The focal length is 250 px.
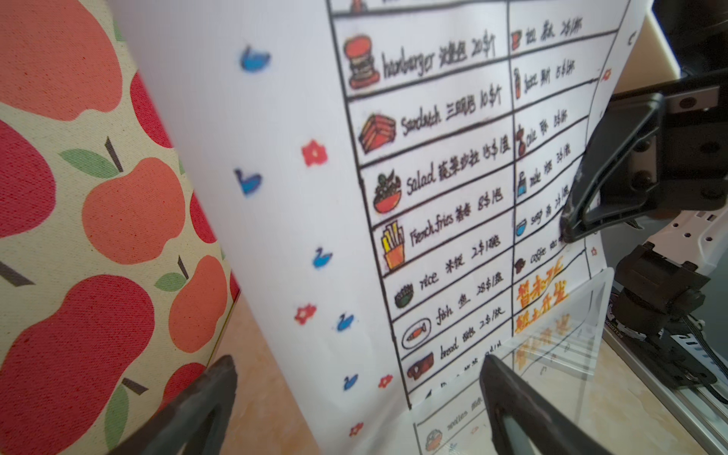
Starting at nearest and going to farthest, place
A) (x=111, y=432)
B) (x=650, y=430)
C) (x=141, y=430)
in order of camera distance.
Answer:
1. (x=141, y=430)
2. (x=111, y=432)
3. (x=650, y=430)

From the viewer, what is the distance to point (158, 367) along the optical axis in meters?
0.377

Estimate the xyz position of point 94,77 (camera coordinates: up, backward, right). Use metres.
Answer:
(0.183, -0.342, -0.357)

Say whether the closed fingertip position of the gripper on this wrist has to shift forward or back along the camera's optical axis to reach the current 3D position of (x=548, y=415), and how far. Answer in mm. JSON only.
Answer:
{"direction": "back", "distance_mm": 30}

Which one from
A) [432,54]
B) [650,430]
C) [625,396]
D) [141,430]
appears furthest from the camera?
[625,396]

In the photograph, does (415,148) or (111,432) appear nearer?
(415,148)

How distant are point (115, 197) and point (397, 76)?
0.443m

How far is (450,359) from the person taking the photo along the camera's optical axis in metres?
0.156

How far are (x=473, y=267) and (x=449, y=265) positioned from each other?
0.63 inches

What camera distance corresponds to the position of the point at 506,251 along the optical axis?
137mm

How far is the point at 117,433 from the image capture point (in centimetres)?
31.0

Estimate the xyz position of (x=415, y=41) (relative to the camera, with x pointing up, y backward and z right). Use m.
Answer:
(0.051, -0.077, 0.017)

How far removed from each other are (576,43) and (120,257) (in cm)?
49.2

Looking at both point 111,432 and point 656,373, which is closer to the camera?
point 111,432

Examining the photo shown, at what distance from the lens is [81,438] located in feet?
0.898

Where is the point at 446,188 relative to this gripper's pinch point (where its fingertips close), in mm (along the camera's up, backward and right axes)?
(63, -7, 35)

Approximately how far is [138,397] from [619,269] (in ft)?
2.462

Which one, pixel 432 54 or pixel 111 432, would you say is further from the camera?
pixel 111 432

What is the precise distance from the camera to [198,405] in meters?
0.073

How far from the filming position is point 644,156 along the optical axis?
0.135m

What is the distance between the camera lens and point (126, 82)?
1.274 feet

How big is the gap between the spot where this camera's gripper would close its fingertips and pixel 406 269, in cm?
4.2

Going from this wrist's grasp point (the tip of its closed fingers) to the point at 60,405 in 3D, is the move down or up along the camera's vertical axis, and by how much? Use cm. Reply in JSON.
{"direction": "down", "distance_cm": 12.5}

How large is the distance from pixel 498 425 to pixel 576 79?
13.8 centimetres

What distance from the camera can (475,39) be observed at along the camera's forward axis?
92 millimetres

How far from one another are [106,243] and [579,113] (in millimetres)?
487

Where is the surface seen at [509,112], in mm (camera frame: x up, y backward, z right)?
(41, -100, 59)
